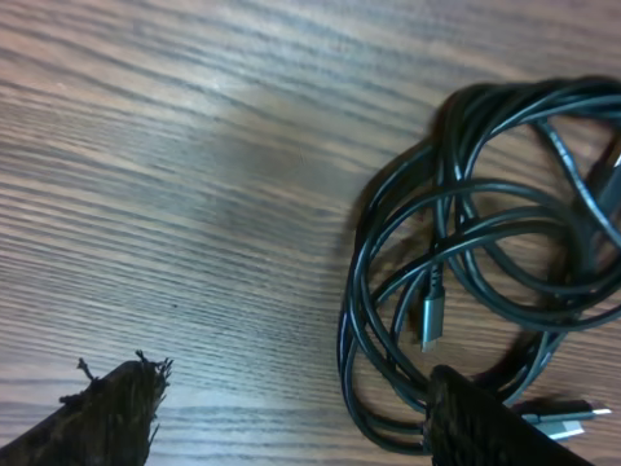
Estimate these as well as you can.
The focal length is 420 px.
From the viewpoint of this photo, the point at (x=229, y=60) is 155 millimeters away.
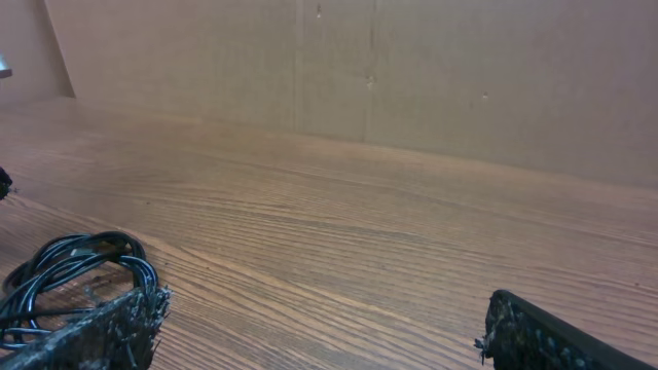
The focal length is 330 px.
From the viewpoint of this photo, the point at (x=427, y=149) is 608 millimeters away.
